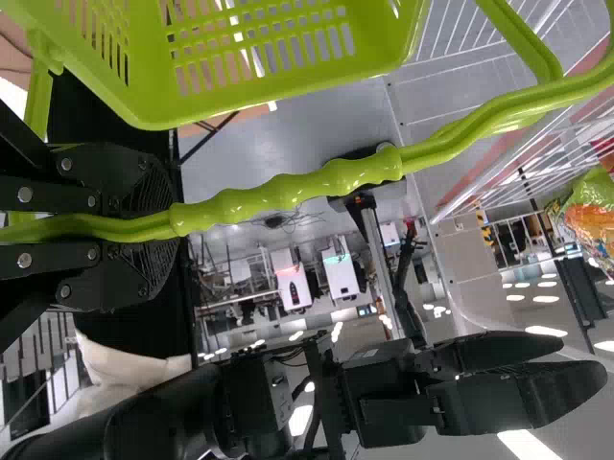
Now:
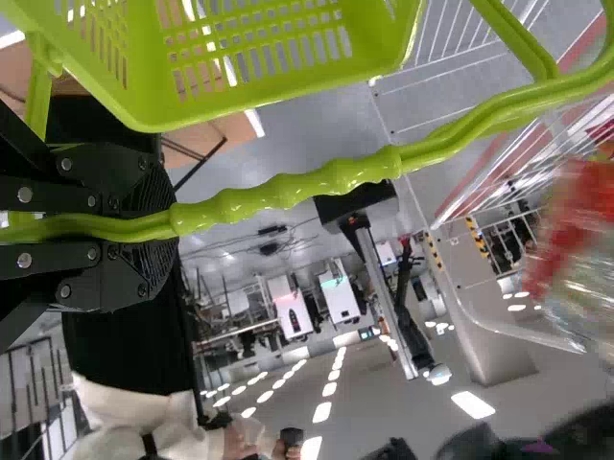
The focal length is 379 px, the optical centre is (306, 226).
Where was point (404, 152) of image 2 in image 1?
moved
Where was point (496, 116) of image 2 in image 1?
moved
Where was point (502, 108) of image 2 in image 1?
moved
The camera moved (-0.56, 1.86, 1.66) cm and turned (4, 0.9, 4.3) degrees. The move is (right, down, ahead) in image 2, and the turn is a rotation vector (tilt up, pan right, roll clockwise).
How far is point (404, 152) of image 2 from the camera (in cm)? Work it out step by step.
Same point in image 1: it moved, so can't triangulate
Depth by eye ~ 17.1 cm
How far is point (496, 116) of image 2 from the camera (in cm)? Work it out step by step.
Same point in image 1: it moved, so can't triangulate
Depth by eye ~ 17.2 cm
